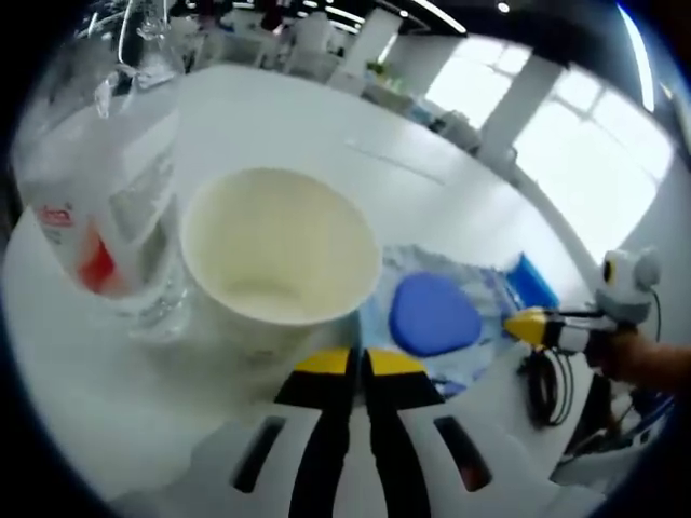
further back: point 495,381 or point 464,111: Point 464,111.
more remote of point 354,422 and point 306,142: Point 306,142.
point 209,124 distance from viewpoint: 9 in.
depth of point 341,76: 87 in.
